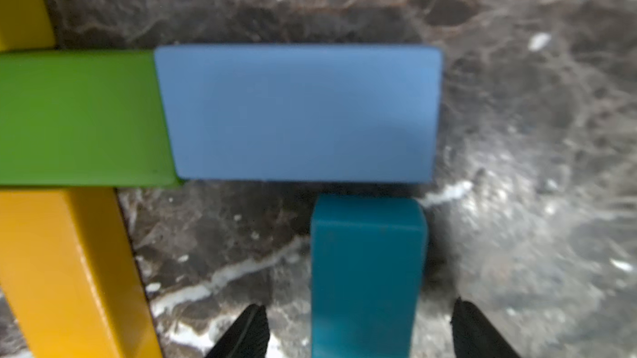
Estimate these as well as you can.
Is the separation between the green block at <46, 117> and the tool tip below 0.05 metres? True or false?
Answer:
False.
Is the light blue block at <368, 279> left or right of the gripper, and by how much (m)? Just the number. Use signs: + is right.
Answer:
0.003
Gripper vs the light blue block at <368, 279> in the camera picture: move up or move down to point straight at it?
Answer:
up
From the camera, how far is the light blue block at <368, 279> (m)? Just the number.
Answer:
0.077
